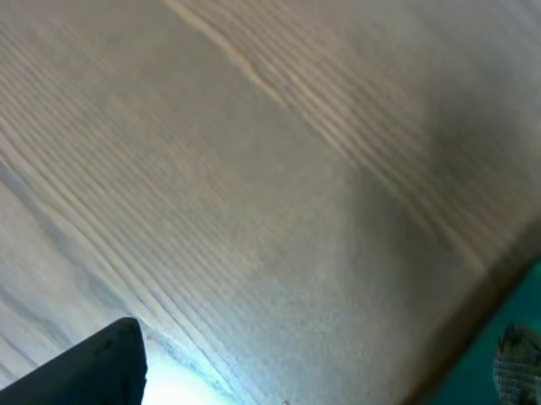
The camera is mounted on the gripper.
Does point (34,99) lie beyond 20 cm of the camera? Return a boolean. True
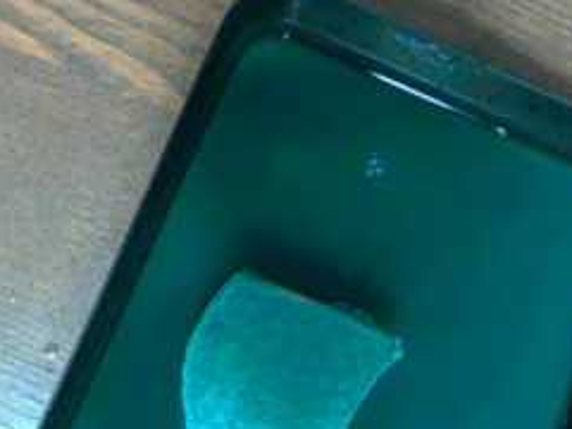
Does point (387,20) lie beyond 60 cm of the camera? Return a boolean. False
